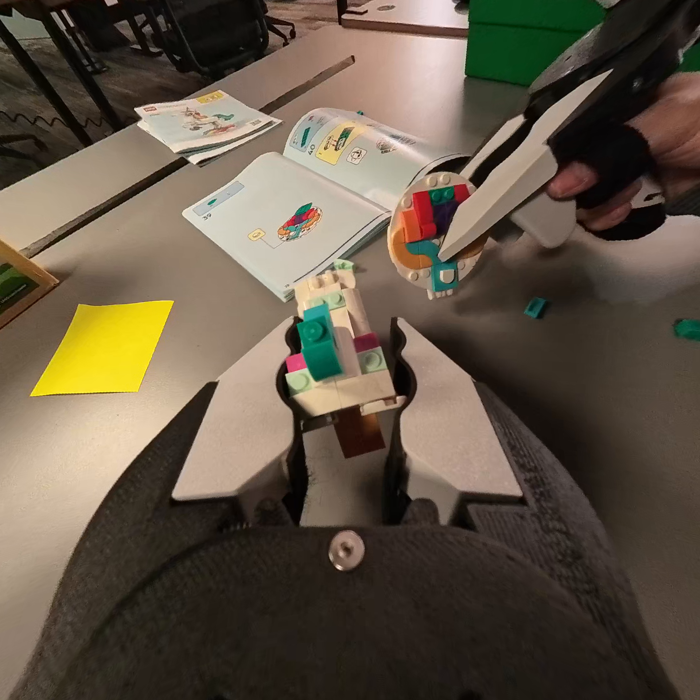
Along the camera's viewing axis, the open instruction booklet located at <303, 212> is 266 millimetres out.
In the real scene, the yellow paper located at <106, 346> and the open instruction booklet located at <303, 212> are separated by 190 millimetres, point to point.
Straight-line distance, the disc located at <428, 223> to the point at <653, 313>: 156 millimetres.
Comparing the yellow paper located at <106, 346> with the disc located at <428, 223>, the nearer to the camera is the disc.
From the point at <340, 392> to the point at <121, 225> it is 335 millimetres.
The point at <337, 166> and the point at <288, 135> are 122 millimetres apart.
